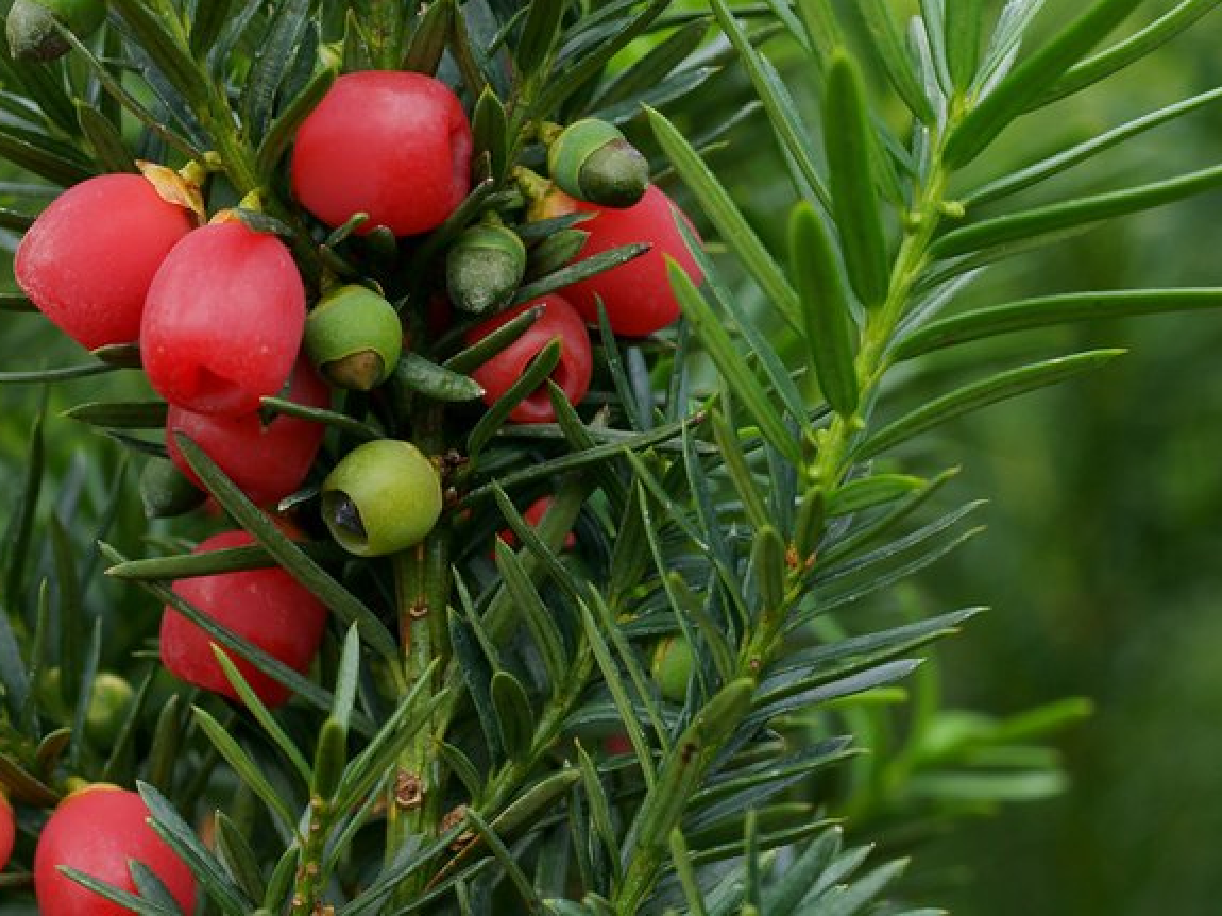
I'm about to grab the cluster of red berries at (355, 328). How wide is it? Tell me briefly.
roughly 0.035 meters
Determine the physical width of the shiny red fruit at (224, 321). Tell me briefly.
The shiny red fruit at (224, 321): about 0.010 meters.
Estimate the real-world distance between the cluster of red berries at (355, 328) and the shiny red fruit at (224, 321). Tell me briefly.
Approximately 0.009 meters.
